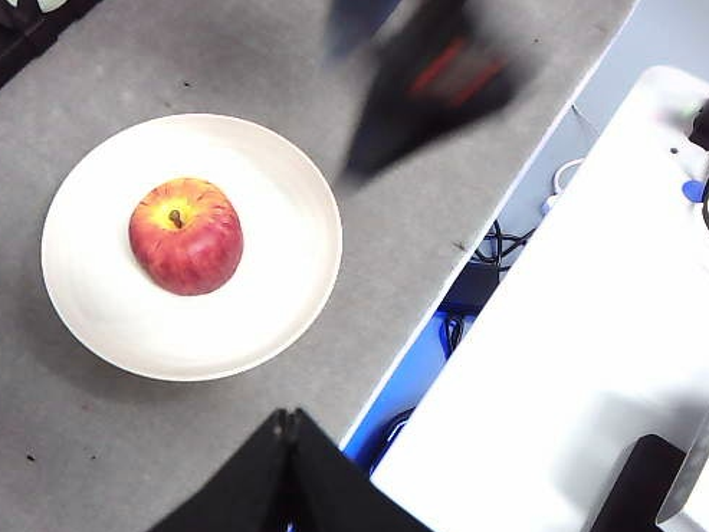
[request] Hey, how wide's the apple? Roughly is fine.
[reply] 7 centimeters
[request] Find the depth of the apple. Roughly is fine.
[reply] 39 centimeters
